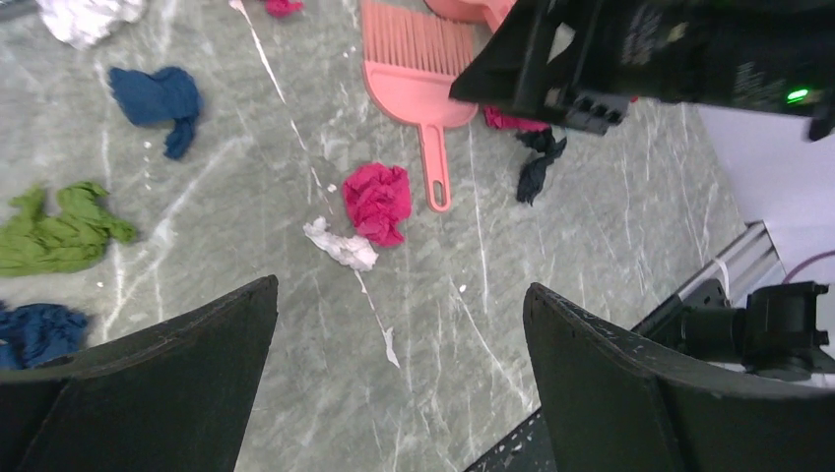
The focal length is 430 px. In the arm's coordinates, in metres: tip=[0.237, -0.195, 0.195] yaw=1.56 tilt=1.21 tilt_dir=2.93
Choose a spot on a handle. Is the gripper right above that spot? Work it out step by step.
Handle: pixel (436, 171)
Spot straight below the gripper: (287, 321)
Gap right in the picture ≈ 0.117 m
Gap up in the picture ≈ 0.138 m
Picture right, in the arm's axes = (cos(yaw), sin(yaw)) = (cos(1.56), sin(1.56)) = (0.011, 1.000)
Picture up, in the arm's axes = (-sin(yaw), cos(yaw)) = (-1.000, 0.011)
Move = gap right × picture right + gap up × picture up = 0.117 × (0.011, 1.000) + 0.138 × (-1.000, 0.011) = (-0.137, 0.119) m
Goal = tip + move = (0.237, -0.195) + (-0.137, 0.119) = (0.100, -0.076) m
Distance to move = √((-0.137)² + 0.119²) = 0.181 m
Lined up (within 0.02 m)? 0.181 ≥ 0.02, so no
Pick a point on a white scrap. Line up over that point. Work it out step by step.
White scrap: pixel (352, 253)
Spot straight below the gripper: (287, 321)
Gap right in the picture ≈ 0.039 m
Gap up in the picture ≈ 0.052 m
Picture right, in the arm's axes = (cos(yaw), sin(yaw)) = (cos(1.56), sin(1.56)) = (0.011, 1.000)
Picture up, in the arm's axes = (-sin(yaw), cos(yaw)) = (-1.000, 0.011)
Move = gap right × picture right + gap up × picture up = 0.039 × (0.011, 1.000) + 0.052 × (-1.000, 0.011) = (-0.052, 0.040) m
Goal = tip + move = (0.237, -0.195) + (-0.052, 0.040) = (0.185, -0.155) m
Distance to move = √((-0.052)² + 0.040²) = 0.066 m
Already lined up (within 0.02 m)? 0.066 ≥ 0.02, so no
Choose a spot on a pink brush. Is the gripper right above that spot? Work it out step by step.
Pink brush: pixel (416, 44)
Spot straight below the gripper: (287, 321)
Gap right in the picture ≈ 0.088 m
Gap up in the picture ≈ 0.257 m
Picture right, in the arm's axes = (cos(yaw), sin(yaw)) = (cos(1.56), sin(1.56)) = (0.011, 1.000)
Picture up, in the arm's axes = (-sin(yaw), cos(yaw)) = (-1.000, 0.011)
Move = gap right × picture right + gap up × picture up = 0.088 × (0.011, 1.000) + 0.257 × (-1.000, 0.011) = (-0.256, 0.091) m
Goal = tip + move = (0.237, -0.195) + (-0.256, 0.091) = (-0.019, -0.104) m
Distance to move = √((-0.256)² + 0.091²) = 0.272 m
Lined up (within 0.02 m)? 0.272 ≥ 0.02, so no
